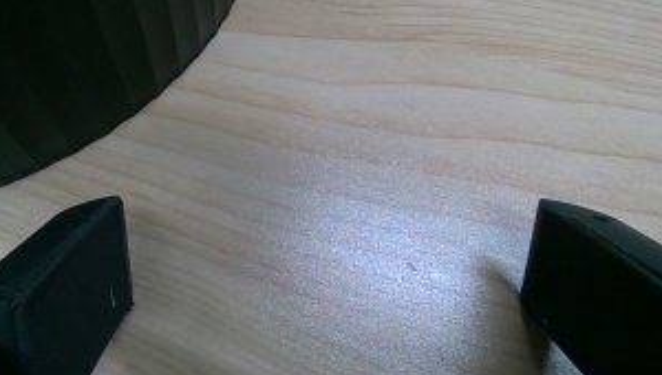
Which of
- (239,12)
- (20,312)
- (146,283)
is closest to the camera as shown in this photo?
(20,312)

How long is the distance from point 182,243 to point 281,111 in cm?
4.2

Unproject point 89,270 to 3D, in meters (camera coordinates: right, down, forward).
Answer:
(-0.037, 0.013, 0.069)

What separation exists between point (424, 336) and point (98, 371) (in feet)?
0.212

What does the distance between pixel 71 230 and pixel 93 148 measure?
0.049 meters

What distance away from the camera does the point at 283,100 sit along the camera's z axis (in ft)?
0.405

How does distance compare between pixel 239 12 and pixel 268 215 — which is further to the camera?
pixel 239 12

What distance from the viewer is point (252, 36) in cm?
13.3

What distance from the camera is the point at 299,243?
0.105 metres

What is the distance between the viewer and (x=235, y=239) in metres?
0.104

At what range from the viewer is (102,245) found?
0.242 ft

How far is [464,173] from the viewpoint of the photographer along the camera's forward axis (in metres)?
0.118

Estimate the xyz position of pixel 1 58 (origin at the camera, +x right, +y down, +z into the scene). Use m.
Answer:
(-0.055, -0.022, 0.074)

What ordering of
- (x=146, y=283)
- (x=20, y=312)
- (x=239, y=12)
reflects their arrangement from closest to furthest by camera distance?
(x=20, y=312), (x=146, y=283), (x=239, y=12)

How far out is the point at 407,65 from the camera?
0.436 feet

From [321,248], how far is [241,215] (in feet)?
0.063

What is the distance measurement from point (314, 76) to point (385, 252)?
0.052 m

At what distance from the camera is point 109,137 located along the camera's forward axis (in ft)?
0.373

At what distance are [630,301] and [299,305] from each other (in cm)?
5.6

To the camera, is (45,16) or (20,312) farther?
(45,16)

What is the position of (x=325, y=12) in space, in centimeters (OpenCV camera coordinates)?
(-0.2, -5.1, 14.0)

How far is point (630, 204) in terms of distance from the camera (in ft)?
0.386
